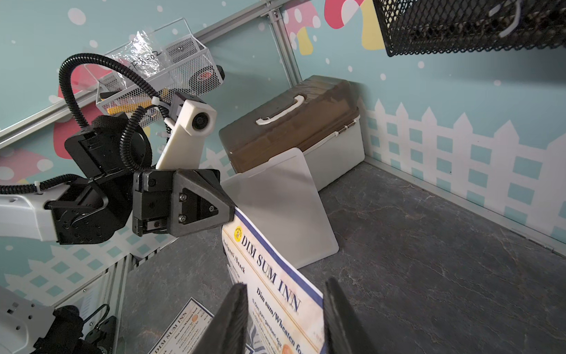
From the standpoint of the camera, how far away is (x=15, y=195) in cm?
28.9

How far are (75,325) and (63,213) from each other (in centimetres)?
28.0

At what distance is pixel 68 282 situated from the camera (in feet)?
2.268

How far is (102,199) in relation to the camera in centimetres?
30.0

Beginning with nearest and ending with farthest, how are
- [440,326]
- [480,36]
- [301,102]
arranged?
[480,36]
[440,326]
[301,102]

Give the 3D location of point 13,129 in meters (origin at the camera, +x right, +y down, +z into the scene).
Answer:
(-0.596, -0.099, 0.505)

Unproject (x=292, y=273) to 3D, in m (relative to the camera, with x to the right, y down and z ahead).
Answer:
(0.005, 0.051, 0.134)

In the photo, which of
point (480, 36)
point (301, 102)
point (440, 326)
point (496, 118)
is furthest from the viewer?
point (301, 102)

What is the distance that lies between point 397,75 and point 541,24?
0.341m

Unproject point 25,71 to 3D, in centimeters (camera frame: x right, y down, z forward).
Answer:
(-56.4, -21.6, 49.6)

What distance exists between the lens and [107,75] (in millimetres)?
525

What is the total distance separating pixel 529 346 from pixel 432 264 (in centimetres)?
12.6

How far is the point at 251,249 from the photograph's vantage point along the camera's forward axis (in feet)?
0.611

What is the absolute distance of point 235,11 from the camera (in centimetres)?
63.5

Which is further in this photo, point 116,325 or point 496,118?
point 116,325

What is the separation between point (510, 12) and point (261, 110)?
0.491 metres

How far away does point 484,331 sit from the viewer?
307 mm

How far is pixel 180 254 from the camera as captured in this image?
0.643 metres

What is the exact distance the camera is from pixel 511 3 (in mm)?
146

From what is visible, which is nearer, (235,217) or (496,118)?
(235,217)

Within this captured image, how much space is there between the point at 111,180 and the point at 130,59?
0.364 metres

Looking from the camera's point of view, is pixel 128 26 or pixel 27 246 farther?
pixel 27 246

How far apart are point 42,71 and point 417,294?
0.854 meters
